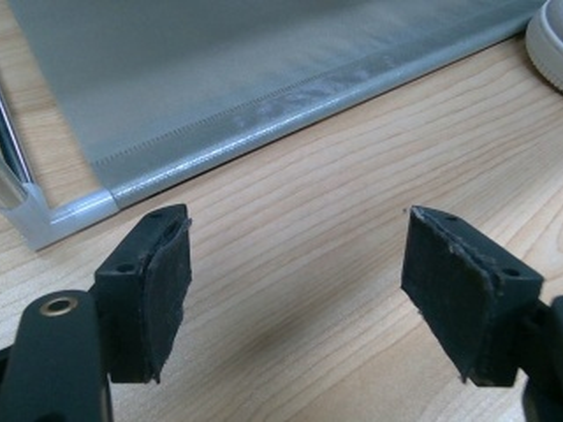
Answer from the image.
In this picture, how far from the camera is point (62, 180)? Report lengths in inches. About 6.4 in.
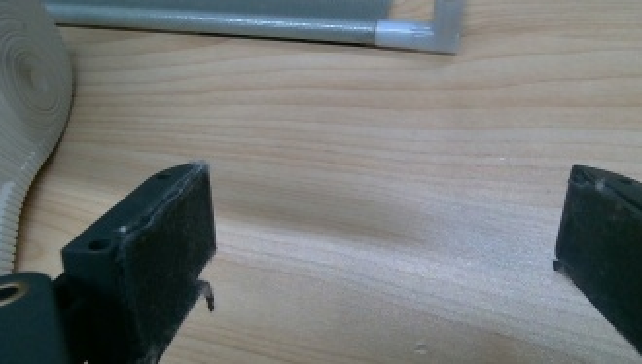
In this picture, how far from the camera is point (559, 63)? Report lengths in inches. About 6.5 in.
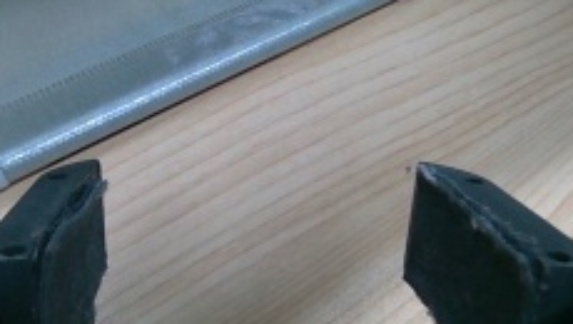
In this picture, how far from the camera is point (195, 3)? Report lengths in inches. About 8.2 in.
